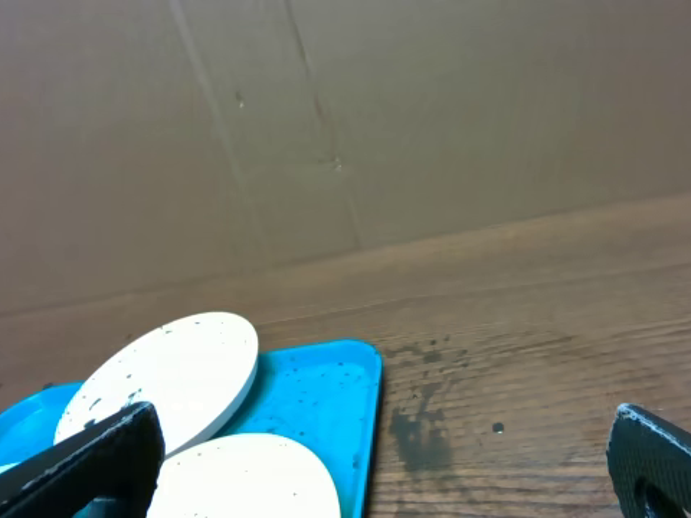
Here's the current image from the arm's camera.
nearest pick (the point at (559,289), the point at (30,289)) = The point at (559,289)
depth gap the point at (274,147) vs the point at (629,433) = 52.5 cm
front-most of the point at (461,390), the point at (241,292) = The point at (461,390)
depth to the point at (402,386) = 37.5 cm
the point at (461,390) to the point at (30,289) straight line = 78.4 cm
